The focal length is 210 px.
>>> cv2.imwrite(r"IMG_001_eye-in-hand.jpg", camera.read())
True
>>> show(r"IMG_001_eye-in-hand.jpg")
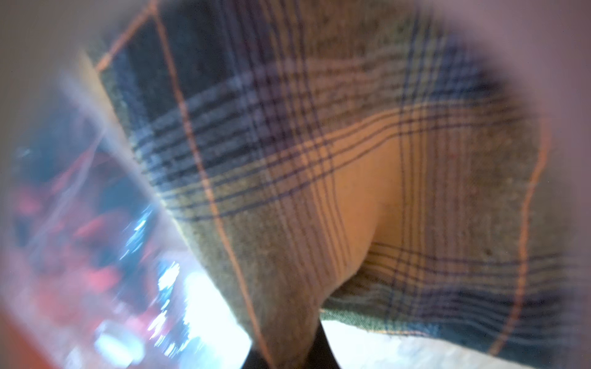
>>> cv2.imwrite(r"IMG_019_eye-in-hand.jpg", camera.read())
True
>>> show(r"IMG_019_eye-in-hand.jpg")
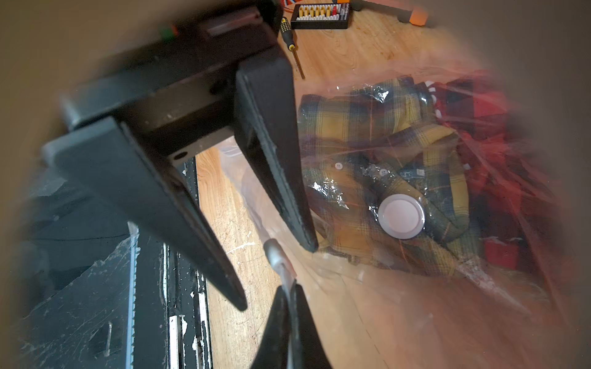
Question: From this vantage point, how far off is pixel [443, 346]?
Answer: Approximately 10.4 inches.

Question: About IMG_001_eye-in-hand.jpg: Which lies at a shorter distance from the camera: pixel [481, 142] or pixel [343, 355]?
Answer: Pixel [481, 142].

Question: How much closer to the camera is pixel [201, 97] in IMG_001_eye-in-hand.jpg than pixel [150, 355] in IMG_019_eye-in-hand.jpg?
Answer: 10.0 inches.

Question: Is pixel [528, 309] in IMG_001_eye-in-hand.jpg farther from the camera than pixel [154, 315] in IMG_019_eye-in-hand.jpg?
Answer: No.

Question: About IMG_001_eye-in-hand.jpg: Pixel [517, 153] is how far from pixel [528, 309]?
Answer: Approximately 2.3 inches.

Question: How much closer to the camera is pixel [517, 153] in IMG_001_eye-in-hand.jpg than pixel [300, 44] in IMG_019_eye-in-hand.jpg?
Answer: 17.9 inches.

